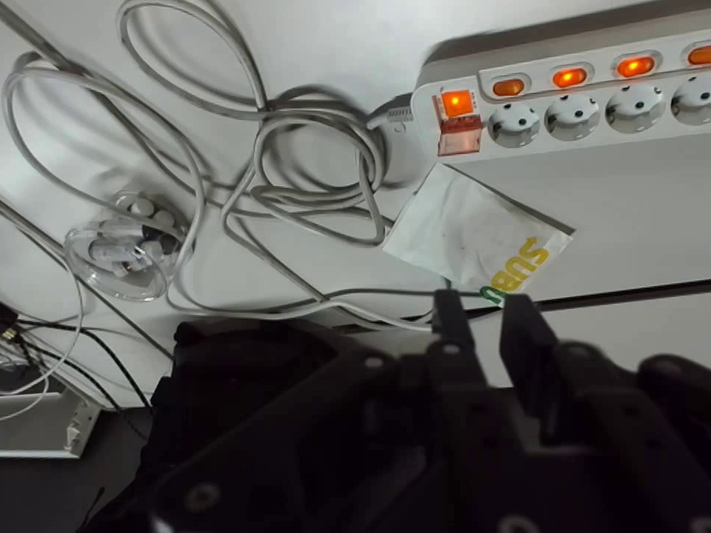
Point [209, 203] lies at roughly 61.5 cm from the camera.
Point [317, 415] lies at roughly 10.2 cm from the camera.
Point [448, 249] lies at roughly 56.0 cm from the camera.
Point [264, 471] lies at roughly 8.8 cm from the camera.
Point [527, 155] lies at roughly 46.8 cm from the camera.
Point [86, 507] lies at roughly 110.1 cm from the camera.
